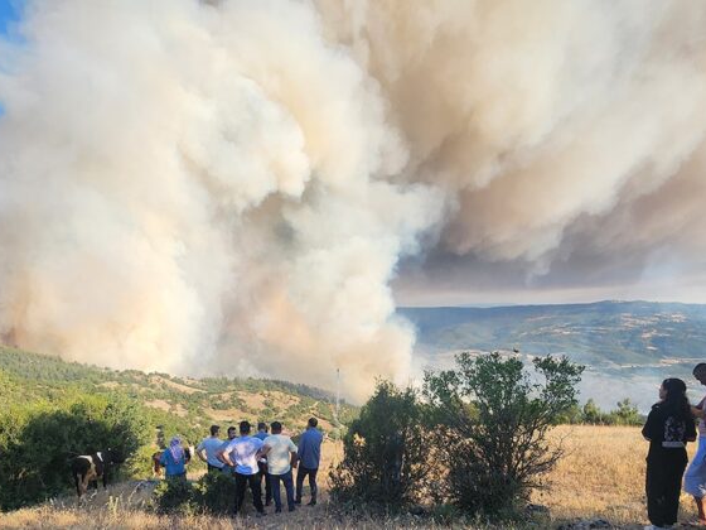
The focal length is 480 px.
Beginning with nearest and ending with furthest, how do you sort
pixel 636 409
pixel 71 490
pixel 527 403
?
pixel 527 403, pixel 71 490, pixel 636 409

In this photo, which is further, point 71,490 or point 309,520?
point 71,490

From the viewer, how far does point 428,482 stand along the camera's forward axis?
7871mm

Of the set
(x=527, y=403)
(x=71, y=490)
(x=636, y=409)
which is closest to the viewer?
(x=527, y=403)

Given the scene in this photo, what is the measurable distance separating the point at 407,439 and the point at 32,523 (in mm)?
6474

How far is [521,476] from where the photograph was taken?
6.97 meters

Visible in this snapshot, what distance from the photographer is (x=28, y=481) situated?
17.9m

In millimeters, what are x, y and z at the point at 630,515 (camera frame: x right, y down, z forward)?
(4388, 3954, 7282)

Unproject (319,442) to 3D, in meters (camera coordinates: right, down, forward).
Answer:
(-0.62, 3.45, 9.47)

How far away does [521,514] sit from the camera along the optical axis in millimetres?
6993

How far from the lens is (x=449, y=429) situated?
7457 millimetres

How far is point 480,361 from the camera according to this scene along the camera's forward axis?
7.33 metres

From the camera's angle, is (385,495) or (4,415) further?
(4,415)

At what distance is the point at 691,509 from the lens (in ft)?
24.1

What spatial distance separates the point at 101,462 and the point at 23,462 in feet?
17.0

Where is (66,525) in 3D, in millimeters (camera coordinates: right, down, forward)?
(-4257, 3909, 7627)

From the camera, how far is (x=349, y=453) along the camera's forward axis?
26.4ft

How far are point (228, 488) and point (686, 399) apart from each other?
303 inches

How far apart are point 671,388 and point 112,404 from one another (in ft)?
76.3

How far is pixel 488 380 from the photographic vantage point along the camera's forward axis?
715 cm

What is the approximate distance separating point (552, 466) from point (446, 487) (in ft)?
5.42

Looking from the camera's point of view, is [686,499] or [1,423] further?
[1,423]

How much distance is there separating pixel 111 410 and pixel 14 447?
15.2 ft
